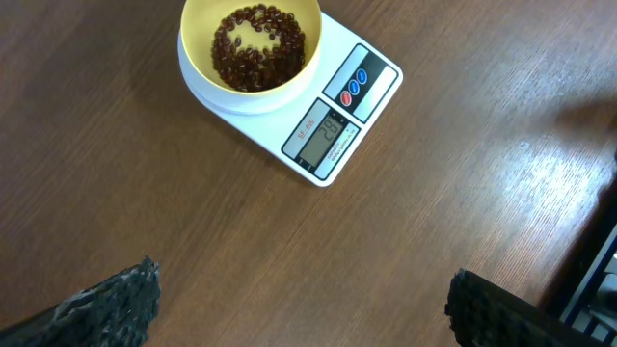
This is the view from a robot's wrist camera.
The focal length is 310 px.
1. Work out how far left or right the bowl near (224, 96) is from the claw. In cm, please. Reply in plain English.
7.4cm left.
2. What direction, left or right, puts the gripper in line with the display near (326, 134)? Reply in plain English.
Hmm, right.
3. How far in the gripper's pointing direction does the display near (326, 134) lie beyond the fingertips (cm)? Reply in plain English.
I'd say 23.4cm.
4. vertical offset, wrist-cam image, gripper line to the bowl near (224, 96)
In cm, please. Reply in plain English.
About 1.3cm up.
5. If the hand keeps moving straight where it points, how far until the fingertips are level with the bowl near (224, 96) (cm)? Reply in plain English.
Roughly 20.2cm ahead of the tips.
